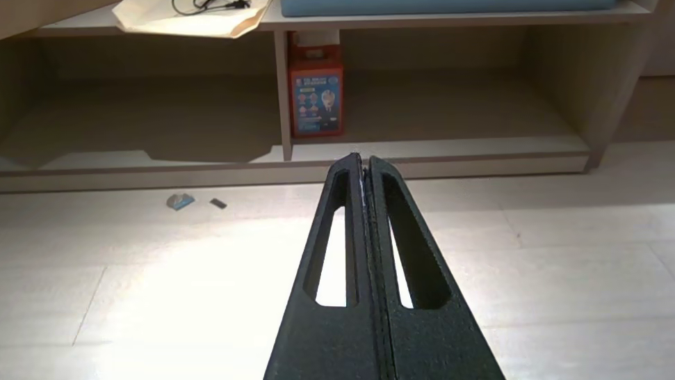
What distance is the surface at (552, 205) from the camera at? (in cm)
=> Depth: 110.6 cm.
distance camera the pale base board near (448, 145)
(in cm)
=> About 117.7 cm from the camera.
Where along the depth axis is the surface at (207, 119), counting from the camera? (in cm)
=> Its depth is about 123.3 cm.
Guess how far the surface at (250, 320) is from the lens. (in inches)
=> The depth is 34.4 in.
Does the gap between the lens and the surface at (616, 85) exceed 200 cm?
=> No.
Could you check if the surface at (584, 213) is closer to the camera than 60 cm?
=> No.
